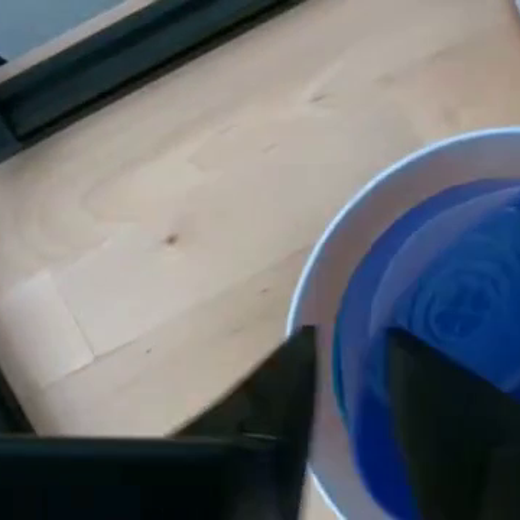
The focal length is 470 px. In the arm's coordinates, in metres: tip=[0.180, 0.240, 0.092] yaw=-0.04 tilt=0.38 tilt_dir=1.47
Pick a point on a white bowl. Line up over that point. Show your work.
White bowl: at (519, 152)
Going straight down, the gripper lands at: (324, 314)
Error right in the image ~ 0.061 m
Error up in the image ~ 0.057 m
Image right, in the arm's axes = (cos(yaw), sin(yaw)) = (cos(-0.04), sin(-0.04)) = (0.999, -0.040)
Image up, in the arm's axes = (-sin(yaw), cos(yaw)) = (0.040, 0.999)
Move = error right * image right + error up * image up = 0.061 * (0.999, -0.040) + 0.057 * (0.040, 0.999) = (0.063, 0.055) m
New position = tip + move = (0.180, 0.240) + (0.063, 0.055) = (0.243, 0.295) m
Distance to move = sqrt(0.063**2 + 0.055**2) = 0.084 m
Already lined up (within 0.02 m)? 0.084 >= 0.02, so no
